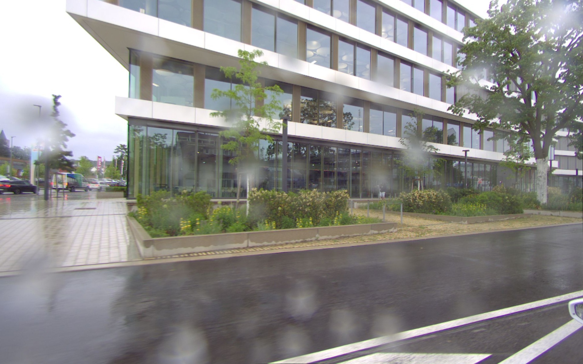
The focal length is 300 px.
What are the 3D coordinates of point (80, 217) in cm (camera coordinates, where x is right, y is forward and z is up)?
(-685, 962, -104)

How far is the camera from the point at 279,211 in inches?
380

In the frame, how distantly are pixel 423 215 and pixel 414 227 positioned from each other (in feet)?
11.9

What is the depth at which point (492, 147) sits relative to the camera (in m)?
41.9

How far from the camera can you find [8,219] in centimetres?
885

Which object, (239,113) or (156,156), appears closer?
(239,113)

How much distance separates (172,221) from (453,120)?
39.1 meters

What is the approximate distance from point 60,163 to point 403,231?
26007 mm

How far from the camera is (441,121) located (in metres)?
36.0

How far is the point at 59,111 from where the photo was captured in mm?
23296

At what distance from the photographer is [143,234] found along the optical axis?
9.30 metres

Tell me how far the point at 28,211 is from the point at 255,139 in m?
8.33

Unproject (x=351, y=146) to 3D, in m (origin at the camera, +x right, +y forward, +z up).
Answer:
(5.63, 29.04, 3.54)

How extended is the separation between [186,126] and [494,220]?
1865 centimetres

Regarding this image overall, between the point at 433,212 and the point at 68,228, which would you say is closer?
the point at 68,228

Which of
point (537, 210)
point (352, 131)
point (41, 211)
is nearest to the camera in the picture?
point (41, 211)

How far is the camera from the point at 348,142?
2891cm

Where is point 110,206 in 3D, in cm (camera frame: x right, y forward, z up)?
(-809, 1322, -95)

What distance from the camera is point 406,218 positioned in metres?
12.4

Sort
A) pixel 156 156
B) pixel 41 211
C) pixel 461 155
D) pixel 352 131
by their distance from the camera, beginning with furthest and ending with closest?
1. pixel 461 155
2. pixel 156 156
3. pixel 352 131
4. pixel 41 211

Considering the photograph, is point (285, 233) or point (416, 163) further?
point (416, 163)

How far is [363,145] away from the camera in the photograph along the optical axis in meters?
30.0

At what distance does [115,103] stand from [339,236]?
16908 mm
